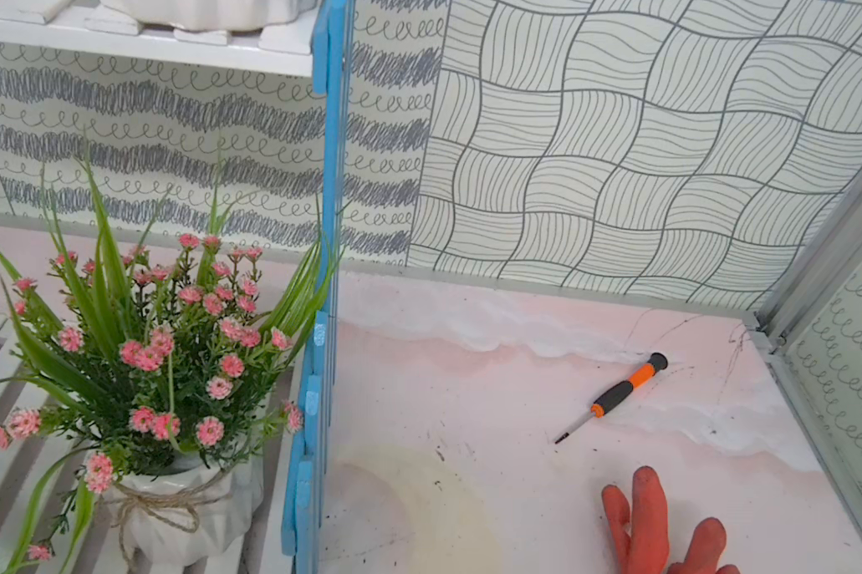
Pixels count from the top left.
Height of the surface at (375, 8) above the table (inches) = 8.5
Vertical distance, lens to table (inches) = 13.9
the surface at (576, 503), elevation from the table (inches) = 0.0
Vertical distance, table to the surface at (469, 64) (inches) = 7.3
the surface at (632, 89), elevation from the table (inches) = 7.2
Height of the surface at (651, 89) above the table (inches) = 7.3
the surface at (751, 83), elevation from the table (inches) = 7.9
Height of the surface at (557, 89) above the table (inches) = 6.9
